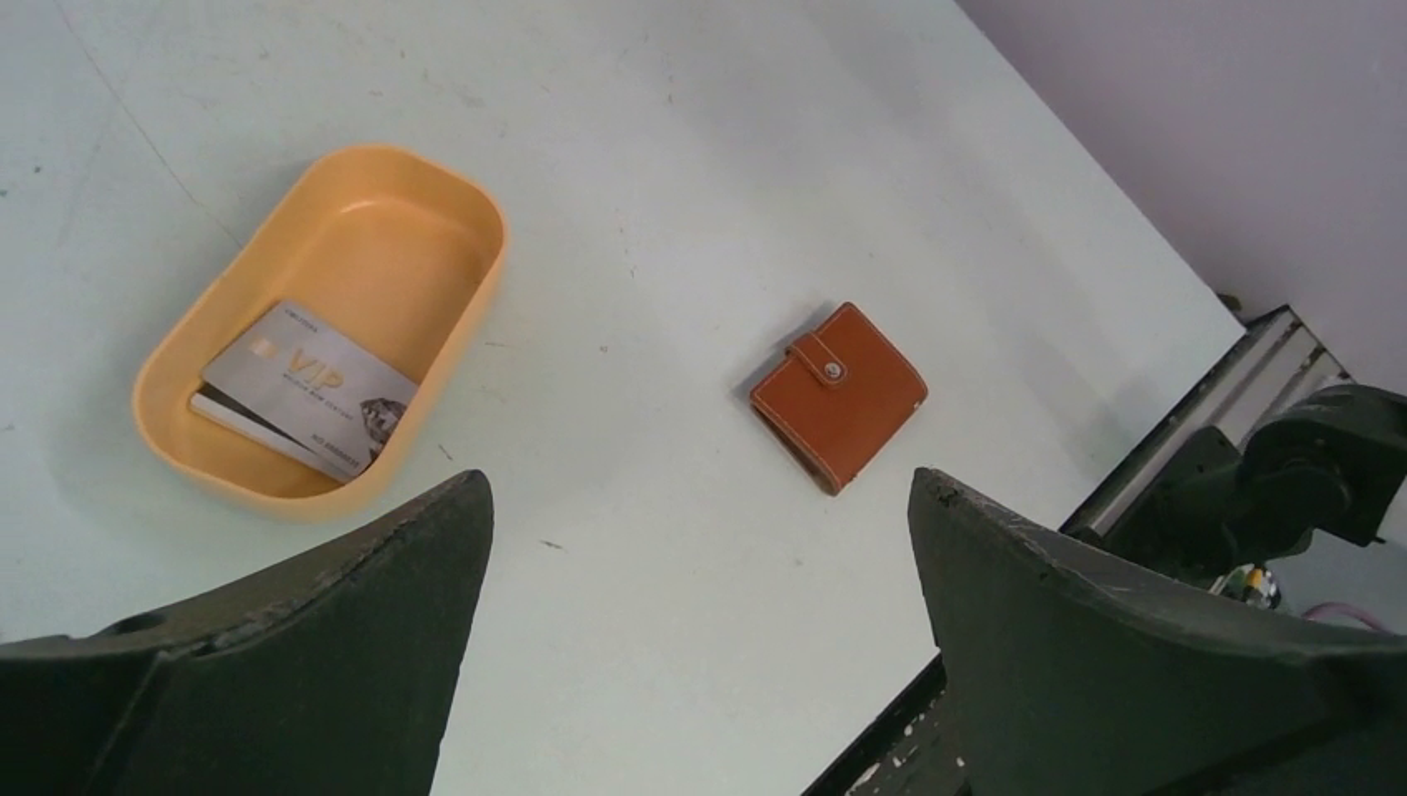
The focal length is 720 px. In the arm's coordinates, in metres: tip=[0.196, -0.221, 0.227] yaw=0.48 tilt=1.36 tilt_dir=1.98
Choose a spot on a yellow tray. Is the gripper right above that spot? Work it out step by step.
Yellow tray: pixel (379, 244)
Spot straight below the gripper: (553, 636)
Offset right in the picture ≈ -0.114 m
Offset up in the picture ≈ 0.198 m
Picture right, in the arm's axes = (cos(yaw), sin(yaw)) = (cos(0.48), sin(0.48)) = (0.887, 0.462)
Picture up, in the arm's axes = (-sin(yaw), cos(yaw)) = (-0.462, 0.887)
Move = offset right × picture right + offset up × picture up = -0.114 × (0.887, 0.462) + 0.198 × (-0.462, 0.887) = (-0.193, 0.123) m
Goal = tip + move = (0.196, -0.221) + (-0.193, 0.123) = (0.003, -0.098) m
Length of the move = √((-0.193)² + 0.123²) = 0.229 m
Lined up (within 0.02 m)? 0.229 ≥ 0.02, so no
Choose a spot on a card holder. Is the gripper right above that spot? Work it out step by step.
Card holder: pixel (842, 390)
Spot straight below the gripper: (553, 636)
Offset right in the picture ≈ 0.155 m
Offset up in the picture ≈ 0.146 m
Picture right, in the arm's axes = (cos(yaw), sin(yaw)) = (cos(0.48), sin(0.48)) = (0.887, 0.462)
Picture up, in the arm's axes = (-sin(yaw), cos(yaw)) = (-0.462, 0.887)
Move = offset right × picture right + offset up × picture up = 0.155 × (0.887, 0.462) + 0.146 × (-0.462, 0.887) = (0.070, 0.201) m
Goal = tip + move = (0.196, -0.221) + (0.070, 0.201) = (0.266, -0.020) m
Length of the move = √(0.070² + 0.201²) = 0.213 m
Lined up (within 0.02 m)? 0.213 ≥ 0.02, so no
